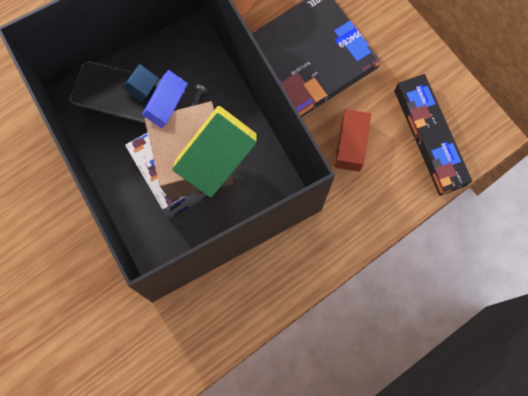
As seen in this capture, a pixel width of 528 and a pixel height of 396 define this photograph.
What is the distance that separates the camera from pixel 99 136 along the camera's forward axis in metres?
1.225

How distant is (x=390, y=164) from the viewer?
1.221 metres

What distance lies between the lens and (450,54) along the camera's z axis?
1265mm

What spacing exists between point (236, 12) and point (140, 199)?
34.0 cm

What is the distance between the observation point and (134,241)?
1.187 meters

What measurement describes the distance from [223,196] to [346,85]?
26.9cm

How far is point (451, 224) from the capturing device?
6.724 ft

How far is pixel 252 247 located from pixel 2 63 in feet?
1.693

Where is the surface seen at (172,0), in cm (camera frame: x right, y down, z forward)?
(-14.4, -31.1, 119.9)

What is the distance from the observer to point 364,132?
118.6cm

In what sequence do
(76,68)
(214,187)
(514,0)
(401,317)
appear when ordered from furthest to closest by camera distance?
(401,317), (514,0), (76,68), (214,187)

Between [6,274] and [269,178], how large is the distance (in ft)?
1.426

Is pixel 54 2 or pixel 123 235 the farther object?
pixel 123 235

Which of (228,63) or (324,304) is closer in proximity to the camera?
(228,63)

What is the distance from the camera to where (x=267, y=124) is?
123.1 centimetres

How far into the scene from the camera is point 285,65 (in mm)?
1226

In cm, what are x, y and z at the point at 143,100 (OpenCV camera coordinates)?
(-18.4, -14.8, 115.6)
